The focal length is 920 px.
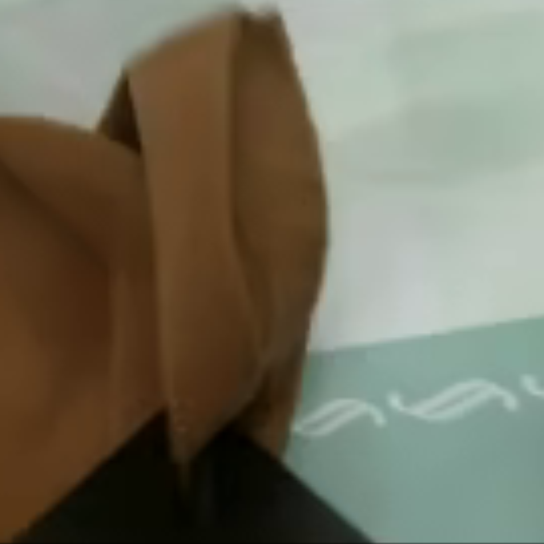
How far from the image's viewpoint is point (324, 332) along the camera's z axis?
25.7cm

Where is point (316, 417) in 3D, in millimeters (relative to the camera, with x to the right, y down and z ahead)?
(12, 40, 260)

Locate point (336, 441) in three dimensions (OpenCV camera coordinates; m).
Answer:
(0.018, 0.047, 0.259)

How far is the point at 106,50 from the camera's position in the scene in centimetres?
26.9

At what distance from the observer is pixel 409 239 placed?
0.249 meters

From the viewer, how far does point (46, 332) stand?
0.261m

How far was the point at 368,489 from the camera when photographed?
25.8 centimetres

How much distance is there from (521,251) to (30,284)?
0.440 feet

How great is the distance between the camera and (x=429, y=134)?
24.6 centimetres

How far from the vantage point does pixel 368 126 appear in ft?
0.819

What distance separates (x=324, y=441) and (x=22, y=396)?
87 mm

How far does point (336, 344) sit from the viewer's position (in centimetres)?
25.6

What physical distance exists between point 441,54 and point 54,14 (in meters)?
0.115

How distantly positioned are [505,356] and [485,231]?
3.2 centimetres

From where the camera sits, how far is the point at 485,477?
0.248 m

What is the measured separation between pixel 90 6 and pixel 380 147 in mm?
97

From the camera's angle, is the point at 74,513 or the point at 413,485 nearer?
the point at 74,513

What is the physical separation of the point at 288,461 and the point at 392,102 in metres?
0.103

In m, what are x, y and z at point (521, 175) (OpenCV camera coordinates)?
(0.063, -0.025, 0.240)

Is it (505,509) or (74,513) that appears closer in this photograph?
(74,513)

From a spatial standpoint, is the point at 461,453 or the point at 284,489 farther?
the point at 461,453
